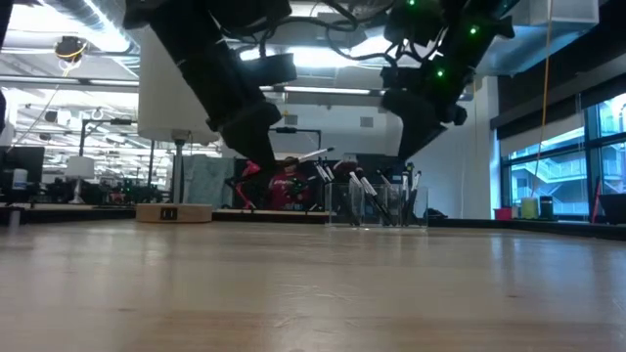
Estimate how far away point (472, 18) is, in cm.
38.7
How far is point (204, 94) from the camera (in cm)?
32.3
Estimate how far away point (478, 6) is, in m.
0.410
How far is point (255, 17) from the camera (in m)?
0.307
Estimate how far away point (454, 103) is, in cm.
43.0
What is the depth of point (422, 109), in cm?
37.1
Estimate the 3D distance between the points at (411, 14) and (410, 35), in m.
0.027
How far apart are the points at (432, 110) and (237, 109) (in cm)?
23.7
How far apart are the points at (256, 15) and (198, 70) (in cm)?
7.8
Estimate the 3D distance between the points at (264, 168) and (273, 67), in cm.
11.5
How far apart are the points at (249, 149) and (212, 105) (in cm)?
6.2
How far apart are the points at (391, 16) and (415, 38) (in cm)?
4.2
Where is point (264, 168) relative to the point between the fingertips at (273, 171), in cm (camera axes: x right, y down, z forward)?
-0.8, -0.3, -1.7
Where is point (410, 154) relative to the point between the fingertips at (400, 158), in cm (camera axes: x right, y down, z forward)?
1.0, -0.6, -1.6
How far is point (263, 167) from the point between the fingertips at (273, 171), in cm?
2.1
